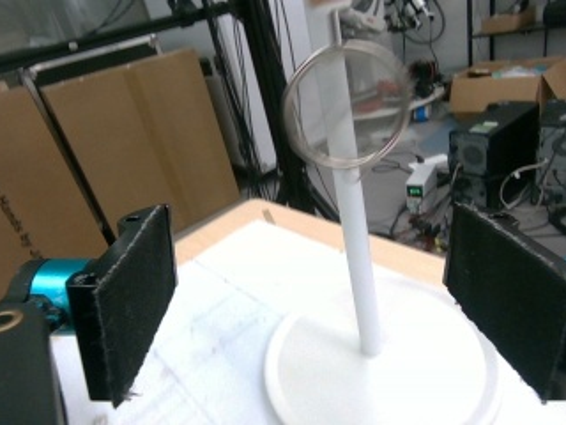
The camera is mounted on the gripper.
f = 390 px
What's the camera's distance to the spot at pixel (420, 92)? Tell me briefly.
About 113.6in from the camera.

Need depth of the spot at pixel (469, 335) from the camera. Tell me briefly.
13.6in or so.

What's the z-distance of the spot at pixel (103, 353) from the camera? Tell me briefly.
Maybe 2.6in.

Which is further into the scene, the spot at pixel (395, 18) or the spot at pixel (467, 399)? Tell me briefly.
The spot at pixel (395, 18), by depth.

